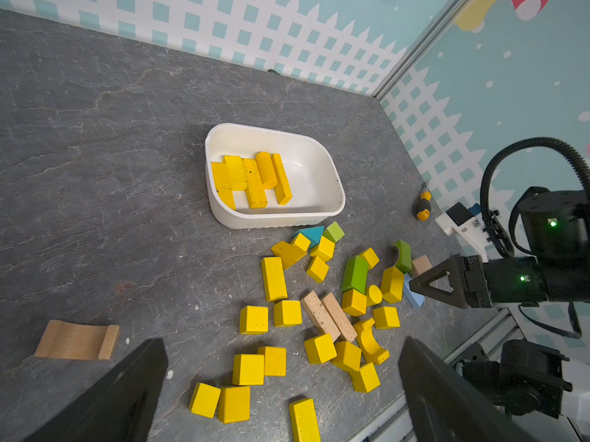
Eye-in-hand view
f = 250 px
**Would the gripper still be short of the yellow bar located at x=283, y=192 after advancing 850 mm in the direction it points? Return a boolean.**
false

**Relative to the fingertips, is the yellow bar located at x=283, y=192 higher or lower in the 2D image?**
higher

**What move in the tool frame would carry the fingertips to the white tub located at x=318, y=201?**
7.8 cm right / 11.5 cm down / 39.7 cm forward

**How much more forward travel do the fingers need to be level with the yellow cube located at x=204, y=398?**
9.0 cm

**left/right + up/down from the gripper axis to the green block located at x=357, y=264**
13.9 cm right / 18.7 cm down

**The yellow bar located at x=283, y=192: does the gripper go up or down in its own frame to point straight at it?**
down

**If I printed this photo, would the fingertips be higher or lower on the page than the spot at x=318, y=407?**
higher

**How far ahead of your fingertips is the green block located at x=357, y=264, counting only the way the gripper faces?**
29.6 cm

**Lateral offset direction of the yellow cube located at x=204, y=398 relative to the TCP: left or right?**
left

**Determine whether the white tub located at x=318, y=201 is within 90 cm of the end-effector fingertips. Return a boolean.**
true

